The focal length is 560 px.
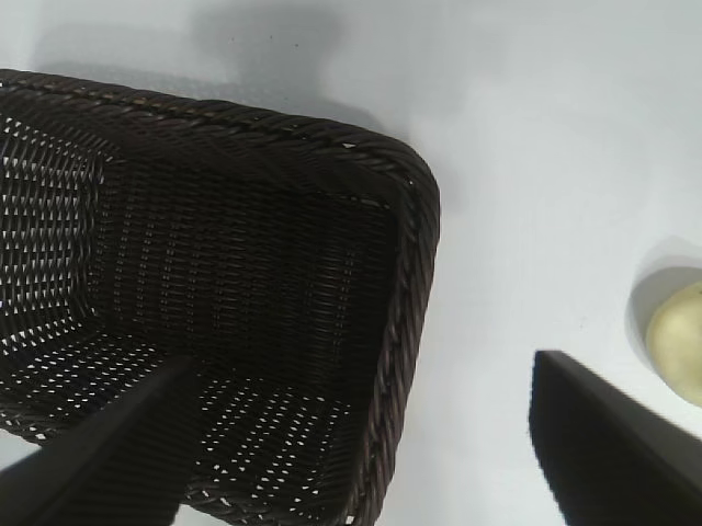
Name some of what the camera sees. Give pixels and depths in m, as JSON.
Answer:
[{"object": "dark-brown wicker basket", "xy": [411, 252], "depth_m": 0.233}, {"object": "pastry", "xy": [679, 339], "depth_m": 0.282}]

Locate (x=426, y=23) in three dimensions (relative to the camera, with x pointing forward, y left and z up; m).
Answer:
(0.342, -0.043, 0.137)

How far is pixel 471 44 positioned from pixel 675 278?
17.4cm

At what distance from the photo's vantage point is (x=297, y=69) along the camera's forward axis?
0.363 meters

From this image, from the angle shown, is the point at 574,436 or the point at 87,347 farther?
the point at 87,347

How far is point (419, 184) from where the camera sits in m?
0.229

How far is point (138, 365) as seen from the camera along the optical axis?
363 millimetres

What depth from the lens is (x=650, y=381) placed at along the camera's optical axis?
307mm

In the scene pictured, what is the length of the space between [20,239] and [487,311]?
29.2 cm

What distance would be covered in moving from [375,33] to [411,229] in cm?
17.3

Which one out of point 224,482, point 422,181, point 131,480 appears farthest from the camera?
point 224,482

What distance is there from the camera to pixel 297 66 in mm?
363

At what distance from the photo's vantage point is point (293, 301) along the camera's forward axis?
1.171 ft

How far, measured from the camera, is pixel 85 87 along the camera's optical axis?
28.5 cm

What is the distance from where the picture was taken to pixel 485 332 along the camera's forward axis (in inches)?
13.00

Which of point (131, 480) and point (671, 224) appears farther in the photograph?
point (671, 224)

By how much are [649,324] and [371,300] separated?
0.496ft

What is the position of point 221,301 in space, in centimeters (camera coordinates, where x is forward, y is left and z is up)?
(37.0, 8.8, -3.4)
